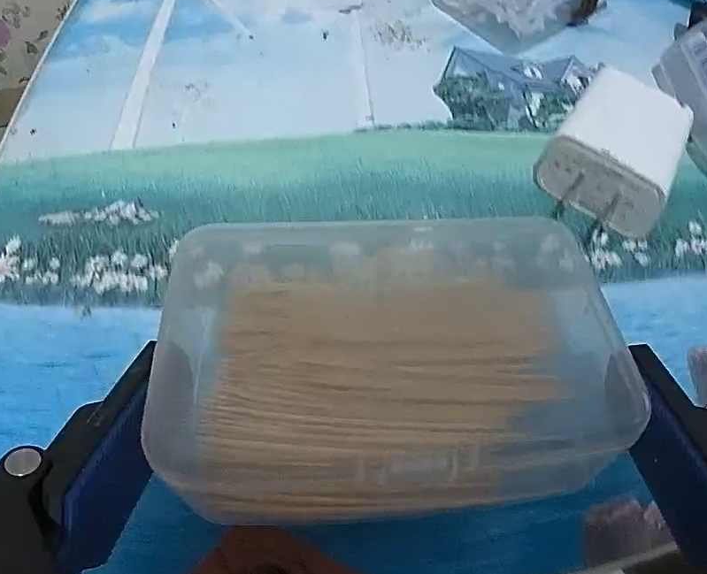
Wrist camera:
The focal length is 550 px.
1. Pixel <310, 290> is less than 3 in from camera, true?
Nope
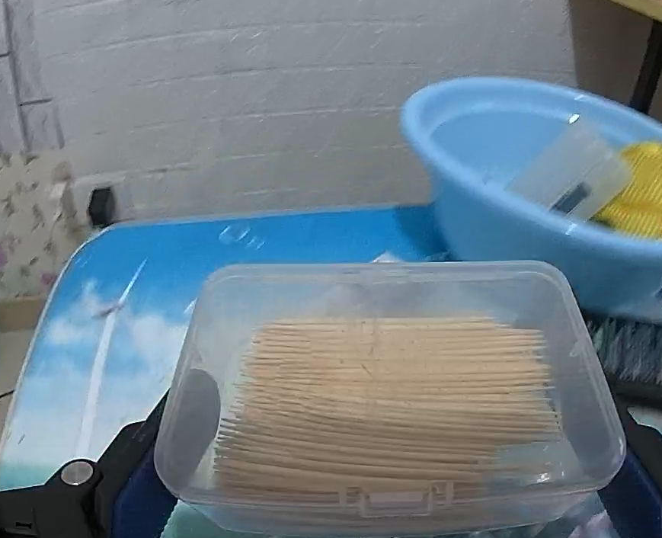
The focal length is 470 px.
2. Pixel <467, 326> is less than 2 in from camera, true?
Nope
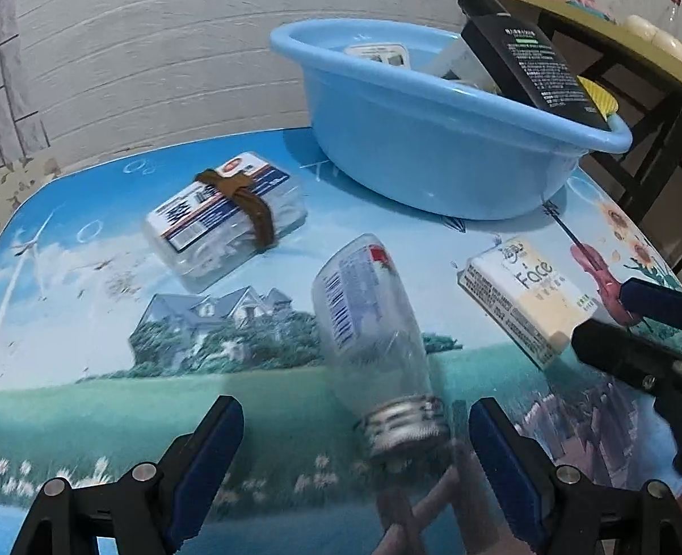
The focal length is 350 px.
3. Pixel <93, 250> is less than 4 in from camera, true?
Nope
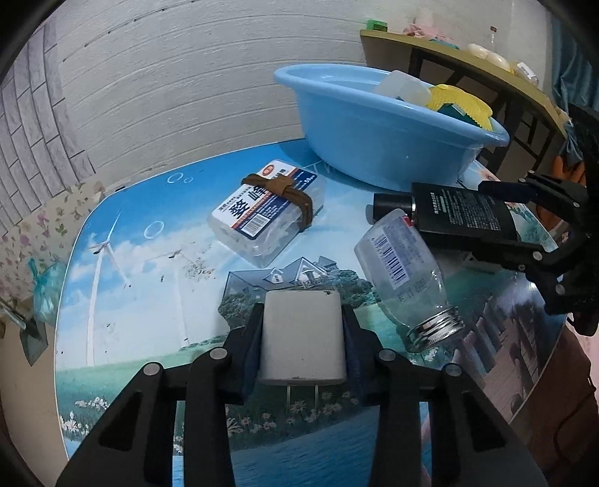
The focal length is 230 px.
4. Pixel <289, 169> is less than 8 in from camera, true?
Yep
